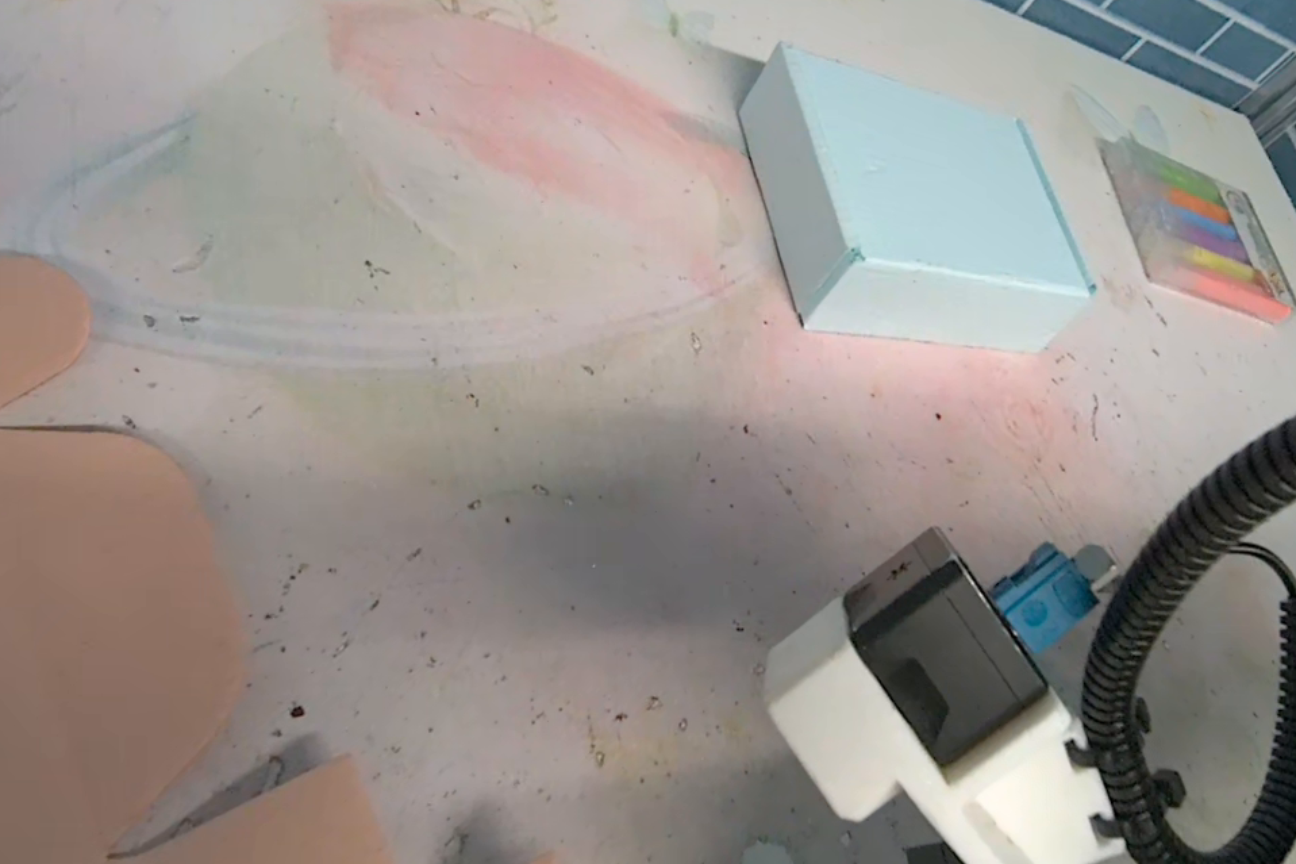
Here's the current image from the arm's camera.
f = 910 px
For a two-finger grasp, how wide is the box near (920,230) in inches?
Answer: 6.7 inches
The box near (920,230) — depth in inches?
Answer: 15.0 inches
